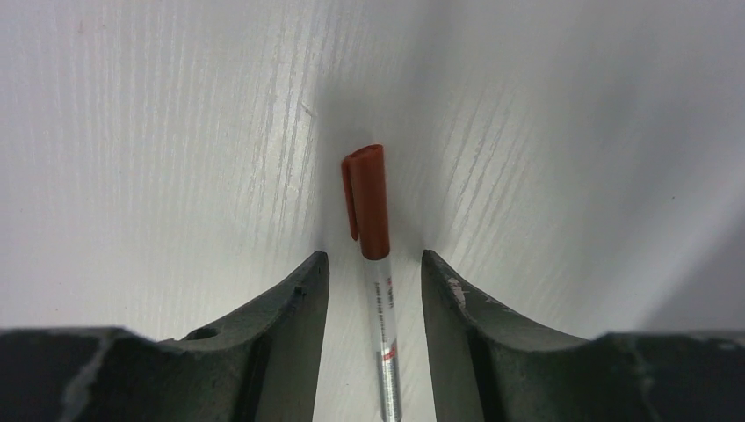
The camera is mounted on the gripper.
### will need to grip the red cap located at <363, 169>, how wide is it
[millimeters]
15

### Give me the depth of the red cap located at <363, 169>. [millimeters]
128

